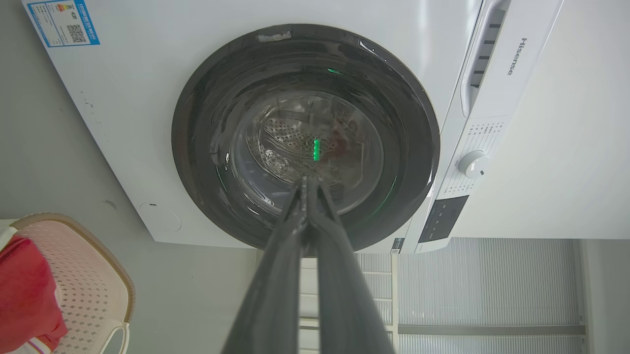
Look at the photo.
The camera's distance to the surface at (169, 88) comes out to 43.5 cm.
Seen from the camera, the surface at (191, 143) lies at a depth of 45.7 cm.
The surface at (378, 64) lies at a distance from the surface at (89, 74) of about 52.9 cm.
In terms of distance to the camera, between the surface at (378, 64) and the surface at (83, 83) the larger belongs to the surface at (83, 83).
